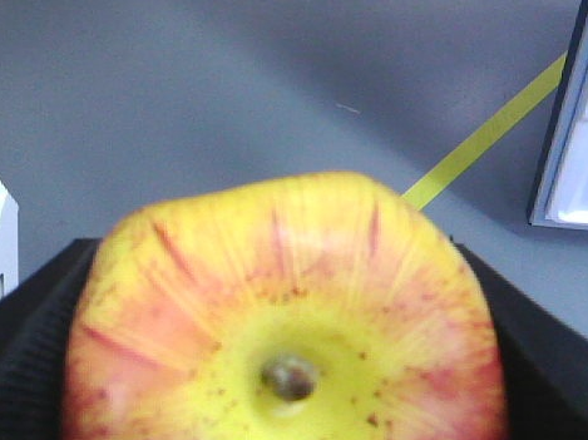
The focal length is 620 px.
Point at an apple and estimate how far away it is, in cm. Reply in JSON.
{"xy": [291, 314], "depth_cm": 8.7}
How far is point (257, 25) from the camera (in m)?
1.905
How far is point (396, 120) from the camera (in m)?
1.545
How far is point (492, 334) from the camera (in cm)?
8.8
